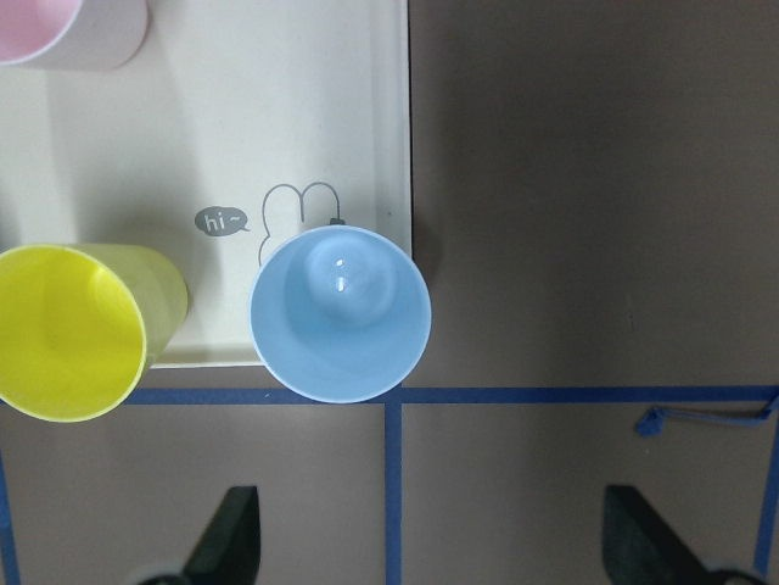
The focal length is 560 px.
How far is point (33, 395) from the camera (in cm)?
23.7
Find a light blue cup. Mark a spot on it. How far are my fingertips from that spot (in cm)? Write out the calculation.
Where the fingertips would meet: at (436, 497), depth ~ 16.0 cm
Light blue cup: at (342, 316), depth ~ 29.0 cm
Forward = object depth - fingertip depth = 29.0 - 16.0 = 13.0 cm
Right of the fingertips ~ -3.9 cm
Down from the fingertips ~ -4.6 cm
Distance = sqrt(forward**2 + right**2 + down**2) = sqrt(13.0**2 + (-3.9)**2 + (-4.6)**2) = 14.3 cm
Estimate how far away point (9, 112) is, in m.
0.280
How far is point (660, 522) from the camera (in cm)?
12.4
